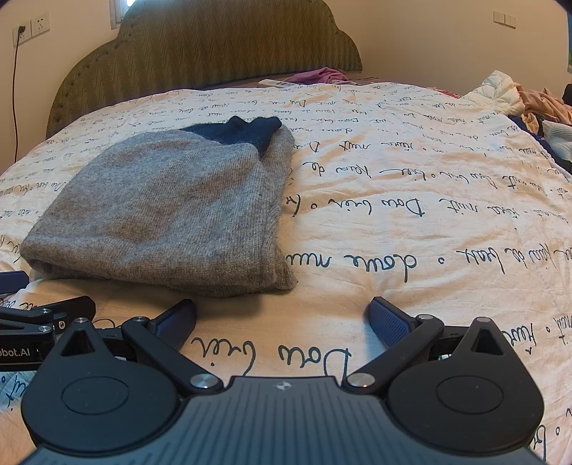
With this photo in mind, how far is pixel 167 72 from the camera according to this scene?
2.927 feet

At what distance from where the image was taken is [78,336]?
63 millimetres

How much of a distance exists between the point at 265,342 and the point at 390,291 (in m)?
0.07

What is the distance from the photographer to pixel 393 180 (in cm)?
23.8

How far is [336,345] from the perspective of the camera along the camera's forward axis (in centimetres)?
11.9

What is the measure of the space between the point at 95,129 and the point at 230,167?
588mm

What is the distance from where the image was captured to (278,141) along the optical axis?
23.2 cm

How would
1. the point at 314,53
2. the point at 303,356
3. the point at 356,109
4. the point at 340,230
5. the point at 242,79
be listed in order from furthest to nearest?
the point at 314,53 → the point at 242,79 → the point at 356,109 → the point at 340,230 → the point at 303,356

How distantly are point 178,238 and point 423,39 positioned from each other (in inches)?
84.13

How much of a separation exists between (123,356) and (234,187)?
0.11 m

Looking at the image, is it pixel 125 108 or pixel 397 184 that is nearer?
pixel 397 184

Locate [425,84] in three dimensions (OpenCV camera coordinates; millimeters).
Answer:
(1009, -1147, 1509)

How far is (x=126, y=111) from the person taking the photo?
0.59 meters

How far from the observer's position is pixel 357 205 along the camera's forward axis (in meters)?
0.20

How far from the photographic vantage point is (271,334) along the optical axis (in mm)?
125

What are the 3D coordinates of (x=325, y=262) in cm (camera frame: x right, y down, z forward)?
(2.3, 1.2, 15.8)

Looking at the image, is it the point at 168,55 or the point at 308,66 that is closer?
the point at 168,55

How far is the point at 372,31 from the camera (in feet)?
5.11

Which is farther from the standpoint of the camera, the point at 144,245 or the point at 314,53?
the point at 314,53

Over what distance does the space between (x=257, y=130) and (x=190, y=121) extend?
0.26 m

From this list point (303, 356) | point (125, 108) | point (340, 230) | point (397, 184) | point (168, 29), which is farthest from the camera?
point (168, 29)

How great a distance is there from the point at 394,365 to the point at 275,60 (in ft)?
5.21

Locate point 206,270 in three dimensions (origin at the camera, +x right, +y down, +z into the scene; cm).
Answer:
(-3.8, 1.3, 11.9)
